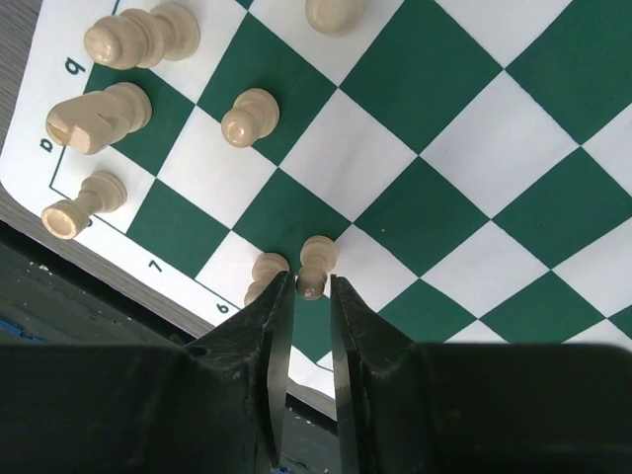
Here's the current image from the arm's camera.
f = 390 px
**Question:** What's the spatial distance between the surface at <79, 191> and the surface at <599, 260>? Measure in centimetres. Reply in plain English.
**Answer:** distance from the surface at <79, 191> to the surface at <599, 260> is roughly 21.6 cm

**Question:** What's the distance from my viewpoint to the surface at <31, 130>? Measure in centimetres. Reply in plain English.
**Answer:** The surface at <31, 130> is at a depth of 15.5 cm.

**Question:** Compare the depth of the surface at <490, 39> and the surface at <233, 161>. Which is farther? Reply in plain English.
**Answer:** Depth comparison of the surface at <490, 39> and the surface at <233, 161>: the farther is the surface at <233, 161>.

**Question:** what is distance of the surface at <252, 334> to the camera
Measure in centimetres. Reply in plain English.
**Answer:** The surface at <252, 334> lies at roughly 8.6 cm from the camera.

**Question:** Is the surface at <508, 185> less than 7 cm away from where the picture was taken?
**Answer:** nope

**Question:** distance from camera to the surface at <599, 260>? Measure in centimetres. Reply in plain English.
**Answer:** Along the camera's viewing axis, the surface at <599, 260> is 14.9 cm out.

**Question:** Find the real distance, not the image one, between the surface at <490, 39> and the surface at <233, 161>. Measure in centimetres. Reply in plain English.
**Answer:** The surface at <233, 161> lies at a distance from the surface at <490, 39> of about 9.6 cm.

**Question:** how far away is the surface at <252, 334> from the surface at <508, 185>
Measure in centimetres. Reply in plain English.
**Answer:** The direct distance between the surface at <508, 185> and the surface at <252, 334> works out to 10.6 cm.

